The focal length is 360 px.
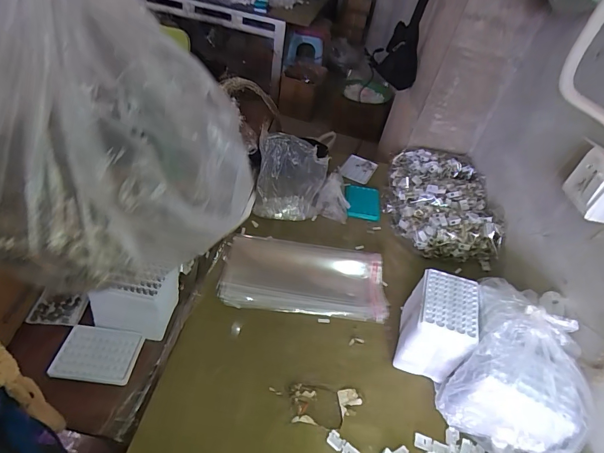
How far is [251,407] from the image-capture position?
58.4 centimetres

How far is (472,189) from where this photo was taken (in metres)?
0.936

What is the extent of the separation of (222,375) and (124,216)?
431 mm

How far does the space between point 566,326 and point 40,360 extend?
2.792 feet

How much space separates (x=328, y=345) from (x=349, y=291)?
0.124 metres

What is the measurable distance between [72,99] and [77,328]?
0.556m

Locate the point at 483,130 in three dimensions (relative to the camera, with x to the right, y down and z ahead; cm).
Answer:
(51.3, -27.1, 102.2)

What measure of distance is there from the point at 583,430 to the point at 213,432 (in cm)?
51.9

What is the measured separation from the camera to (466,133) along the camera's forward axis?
1.040 meters

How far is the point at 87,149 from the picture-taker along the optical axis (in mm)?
262

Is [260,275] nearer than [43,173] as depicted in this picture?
No

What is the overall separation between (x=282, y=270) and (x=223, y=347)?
8.02 inches

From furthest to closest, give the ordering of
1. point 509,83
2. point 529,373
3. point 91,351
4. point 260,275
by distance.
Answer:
1. point 509,83
2. point 260,275
3. point 91,351
4. point 529,373

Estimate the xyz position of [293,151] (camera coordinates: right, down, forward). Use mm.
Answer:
(-20, -182, 873)

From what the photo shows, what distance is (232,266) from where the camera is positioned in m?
0.783

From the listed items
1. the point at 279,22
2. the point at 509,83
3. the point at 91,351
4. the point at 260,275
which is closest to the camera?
the point at 91,351

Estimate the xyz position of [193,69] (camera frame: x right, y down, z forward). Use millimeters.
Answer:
(-85, -124, 285)

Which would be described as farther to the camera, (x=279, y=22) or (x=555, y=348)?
(x=279, y=22)

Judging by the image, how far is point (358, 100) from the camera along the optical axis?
240.1cm

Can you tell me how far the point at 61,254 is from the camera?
0.913ft

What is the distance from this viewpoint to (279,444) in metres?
0.548

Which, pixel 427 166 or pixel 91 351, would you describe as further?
pixel 427 166

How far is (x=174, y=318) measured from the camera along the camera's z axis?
2.430 feet
